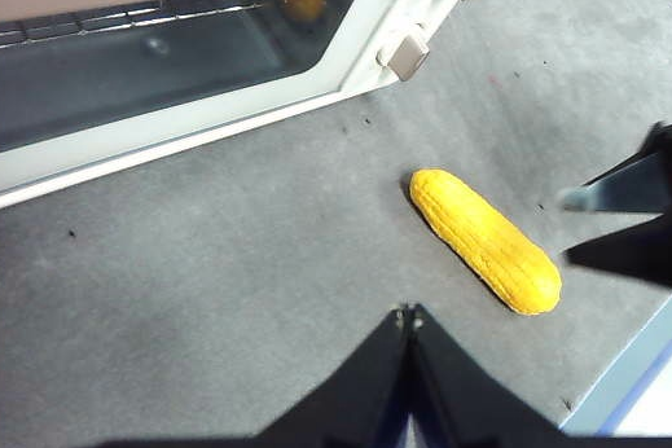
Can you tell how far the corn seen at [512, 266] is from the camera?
40.6 cm.

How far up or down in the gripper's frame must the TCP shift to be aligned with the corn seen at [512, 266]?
Down 11.0 cm.

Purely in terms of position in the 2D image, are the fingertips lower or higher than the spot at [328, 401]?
Higher.

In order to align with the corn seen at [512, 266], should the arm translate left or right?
Right.

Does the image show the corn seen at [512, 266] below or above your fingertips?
Above.

